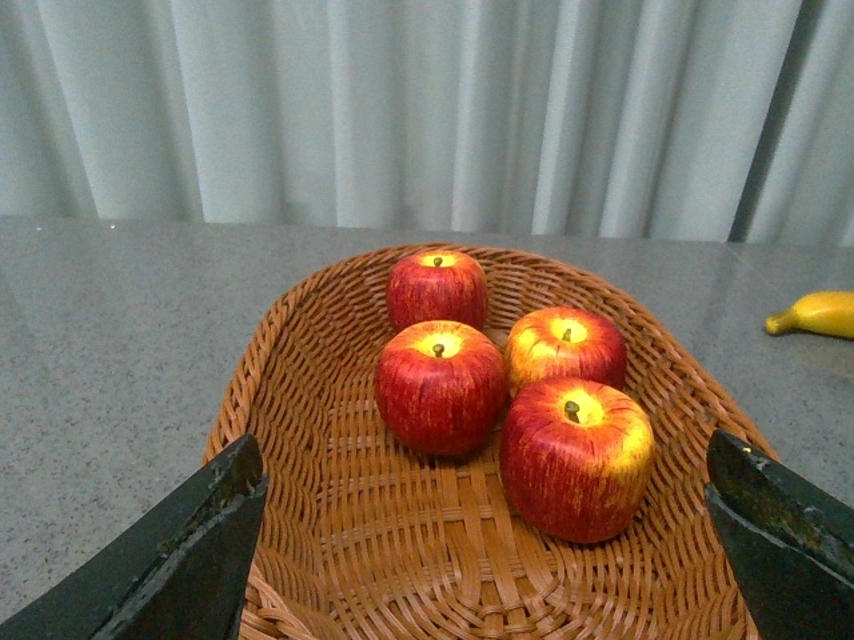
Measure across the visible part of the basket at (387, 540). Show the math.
Actual size ~ 23.8 cm
Opposite edges: (208, 442), (766, 442)
Size in pixels = 766 - 208 = 558 px
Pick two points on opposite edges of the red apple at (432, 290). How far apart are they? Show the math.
Actual size ~ 6.7 cm
Opposite edges: (386, 291), (486, 290)
Size in pixels = sqrt((486 - 386)**2 + (291 - 290)**2) = 100 px
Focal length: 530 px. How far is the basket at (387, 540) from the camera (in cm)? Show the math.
Depth = focal length * actual size / size in pixels = 530 * 23.8 / 558 = 22.6 cm
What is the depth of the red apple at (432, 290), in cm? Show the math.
Depth = focal length * actual size / size in pixels = 530 * 6.7 / 100 = 35.5 cm
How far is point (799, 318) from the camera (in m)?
0.445
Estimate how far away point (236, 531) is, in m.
0.084
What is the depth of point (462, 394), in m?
0.261
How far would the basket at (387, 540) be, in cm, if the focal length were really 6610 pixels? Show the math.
Depth = focal length * actual size / size in pixels = 6610 * 23.8 / 558 = 281.9 cm
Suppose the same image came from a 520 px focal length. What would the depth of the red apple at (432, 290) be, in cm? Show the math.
Depth = focal length * actual size / size in pixels = 520 * 6.7 / 100 = 34.8 cm
